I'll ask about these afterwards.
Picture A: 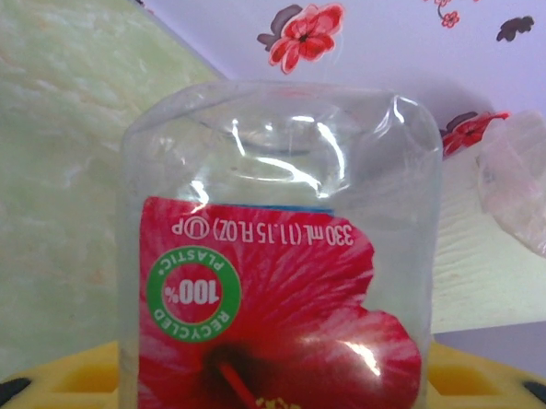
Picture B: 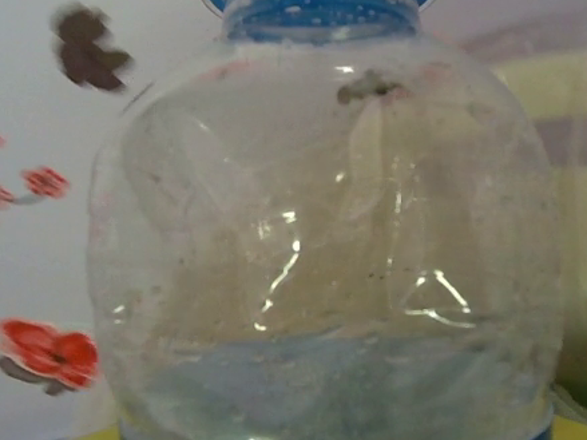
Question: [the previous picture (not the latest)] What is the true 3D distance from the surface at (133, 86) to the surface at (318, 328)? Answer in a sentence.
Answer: Between the surface at (133, 86) and the surface at (318, 328), the distance is 0.381 m.

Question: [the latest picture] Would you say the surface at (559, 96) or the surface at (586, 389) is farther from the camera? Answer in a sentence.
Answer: From the camera's viewpoint, the farther of the surface at (559, 96) and the surface at (586, 389) is the surface at (586, 389).

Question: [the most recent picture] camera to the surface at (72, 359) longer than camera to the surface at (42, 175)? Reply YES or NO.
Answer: YES

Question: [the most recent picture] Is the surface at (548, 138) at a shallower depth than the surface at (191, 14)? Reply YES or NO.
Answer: YES

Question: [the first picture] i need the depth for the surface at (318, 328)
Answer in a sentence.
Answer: The estimated depth of the surface at (318, 328) from the camera is 0.059 m.

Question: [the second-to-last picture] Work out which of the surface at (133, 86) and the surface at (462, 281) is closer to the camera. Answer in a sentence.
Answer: Between the surface at (133, 86) and the surface at (462, 281), the lens is nearest to the surface at (133, 86).

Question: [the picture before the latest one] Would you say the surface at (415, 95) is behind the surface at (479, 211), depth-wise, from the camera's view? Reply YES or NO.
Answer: YES

